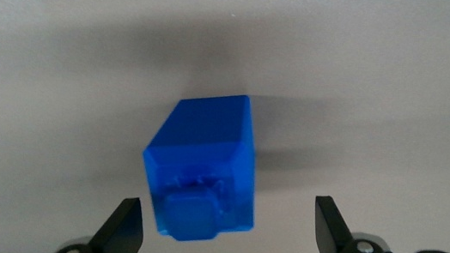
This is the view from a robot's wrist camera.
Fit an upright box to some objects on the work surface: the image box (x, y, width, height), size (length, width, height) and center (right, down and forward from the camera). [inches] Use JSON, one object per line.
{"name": "blue plastic block", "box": [143, 95, 111, 146], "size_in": [1.8, 1.7, 3.1], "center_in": [-0.3, 0.6, 6.9]}

